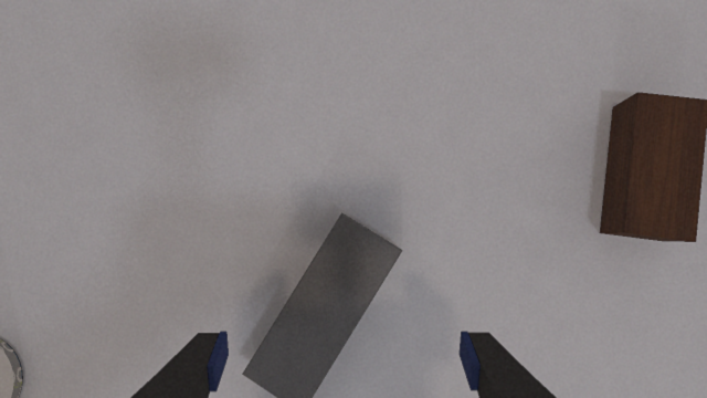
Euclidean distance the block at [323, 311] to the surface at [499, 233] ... 138 mm.
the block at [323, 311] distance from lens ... 371 mm.
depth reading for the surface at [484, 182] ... 405 mm.
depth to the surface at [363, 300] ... 369 mm.
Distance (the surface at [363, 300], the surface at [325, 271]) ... 32 mm.
